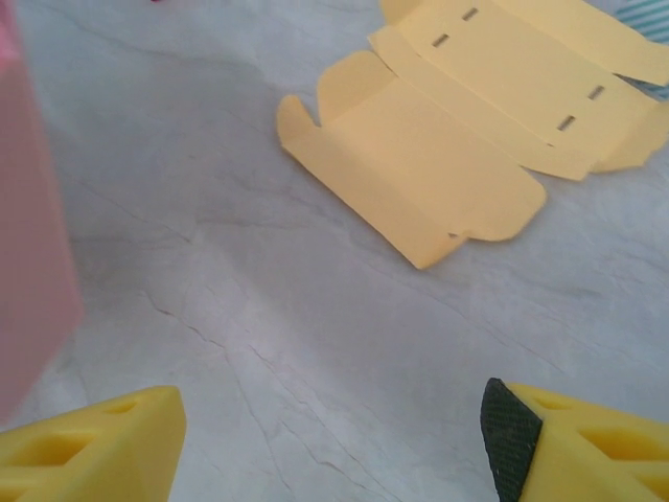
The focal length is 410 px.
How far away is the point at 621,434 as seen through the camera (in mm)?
69

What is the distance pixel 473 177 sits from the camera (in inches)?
13.07

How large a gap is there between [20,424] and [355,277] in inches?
8.58

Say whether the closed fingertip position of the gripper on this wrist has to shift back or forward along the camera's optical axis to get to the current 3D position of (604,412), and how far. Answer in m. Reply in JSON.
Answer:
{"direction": "back", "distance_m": 0.019}

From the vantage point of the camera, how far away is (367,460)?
23.6 centimetres

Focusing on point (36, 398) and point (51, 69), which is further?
point (51, 69)

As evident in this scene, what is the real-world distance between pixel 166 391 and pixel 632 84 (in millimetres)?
458

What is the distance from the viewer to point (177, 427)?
91mm

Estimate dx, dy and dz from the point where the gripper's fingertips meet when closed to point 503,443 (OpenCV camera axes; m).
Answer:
(0.035, 0.005, -0.008)

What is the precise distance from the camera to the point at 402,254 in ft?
0.977

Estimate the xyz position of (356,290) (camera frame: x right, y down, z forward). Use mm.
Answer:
(19, 26, 284)

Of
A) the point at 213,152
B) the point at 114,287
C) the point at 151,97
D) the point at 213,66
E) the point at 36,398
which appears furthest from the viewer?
the point at 213,66

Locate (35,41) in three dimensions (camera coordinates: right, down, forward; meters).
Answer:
(-0.270, -0.194, 0.374)

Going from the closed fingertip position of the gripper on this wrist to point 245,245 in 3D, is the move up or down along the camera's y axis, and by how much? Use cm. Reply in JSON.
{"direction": "up", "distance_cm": 4.0}

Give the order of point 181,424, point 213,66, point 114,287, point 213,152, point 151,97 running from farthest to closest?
point 213,66 > point 151,97 > point 213,152 > point 114,287 > point 181,424

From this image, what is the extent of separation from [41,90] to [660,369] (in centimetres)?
52.1

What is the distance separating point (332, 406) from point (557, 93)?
0.339m

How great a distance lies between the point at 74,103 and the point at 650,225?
1.591 ft

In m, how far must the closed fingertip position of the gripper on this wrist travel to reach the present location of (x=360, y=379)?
0.171

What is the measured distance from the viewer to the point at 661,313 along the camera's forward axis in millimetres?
291

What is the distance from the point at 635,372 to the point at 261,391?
9.65 inches

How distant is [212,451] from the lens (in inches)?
9.16

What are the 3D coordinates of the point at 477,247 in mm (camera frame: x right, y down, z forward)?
(110, -4, 305)

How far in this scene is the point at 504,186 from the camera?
0.327 metres

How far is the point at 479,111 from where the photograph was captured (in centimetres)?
36.8

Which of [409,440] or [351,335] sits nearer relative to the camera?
[409,440]

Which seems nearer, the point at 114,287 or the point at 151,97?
the point at 114,287
